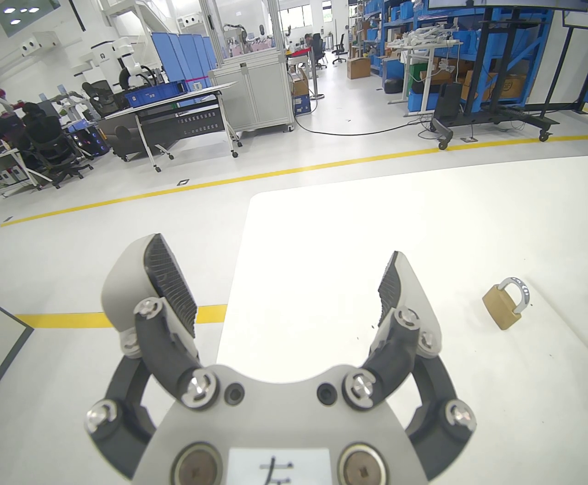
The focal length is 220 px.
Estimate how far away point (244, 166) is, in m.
2.43
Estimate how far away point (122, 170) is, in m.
3.12
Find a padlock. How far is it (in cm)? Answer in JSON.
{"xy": [504, 305], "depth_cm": 24.0}
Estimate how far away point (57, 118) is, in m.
3.08
